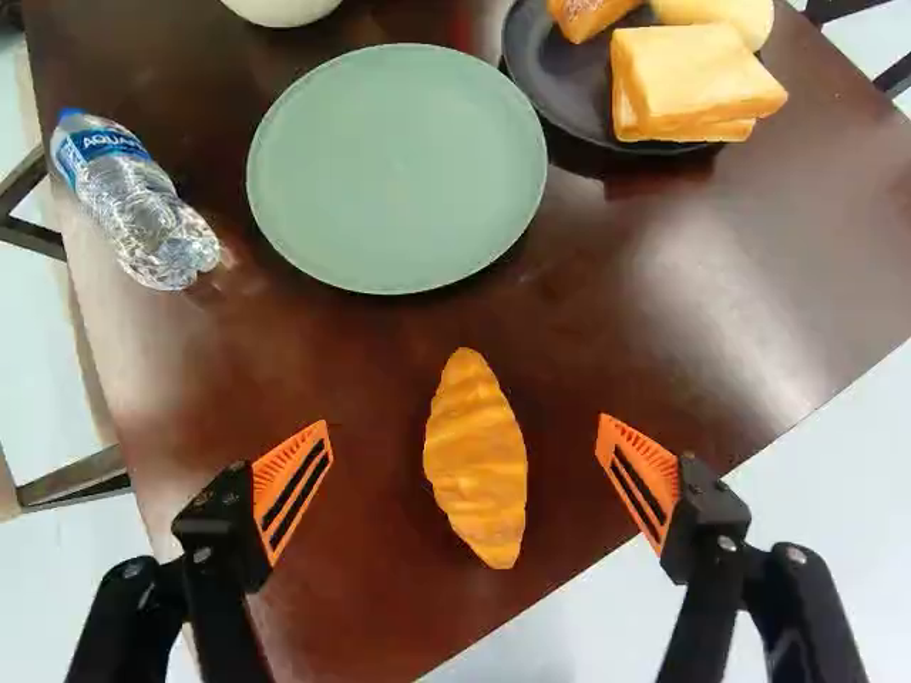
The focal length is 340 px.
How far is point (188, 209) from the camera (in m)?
0.26
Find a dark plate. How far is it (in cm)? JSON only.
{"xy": [564, 77], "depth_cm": 32.7}
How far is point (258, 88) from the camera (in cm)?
33.0
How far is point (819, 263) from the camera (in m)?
0.28
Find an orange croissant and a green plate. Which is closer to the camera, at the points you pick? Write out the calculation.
Orange croissant: at (476, 463), depth: about 20.6 cm
Green plate: at (396, 164), depth: about 30.1 cm
Compare the depths: 20.6 < 30.1
Answer: orange croissant
